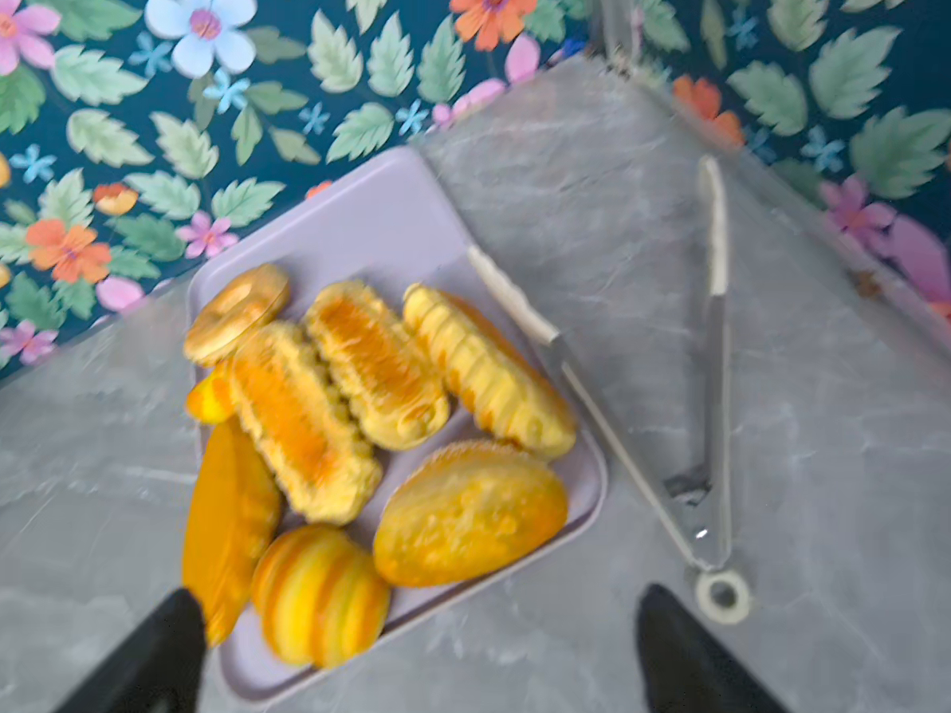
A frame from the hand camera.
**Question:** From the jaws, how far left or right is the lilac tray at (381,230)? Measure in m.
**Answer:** 0.026 m to the left

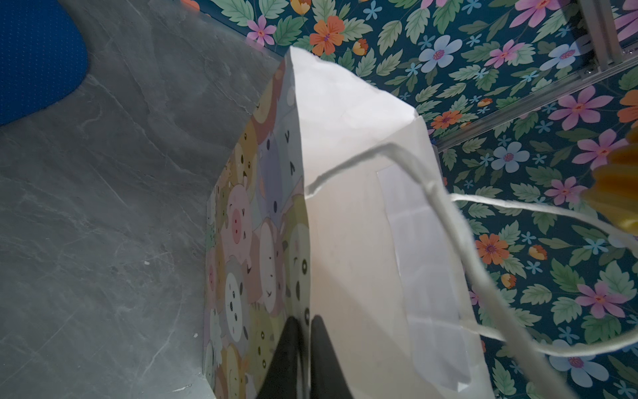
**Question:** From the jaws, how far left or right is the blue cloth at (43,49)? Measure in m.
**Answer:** 0.294 m to the left

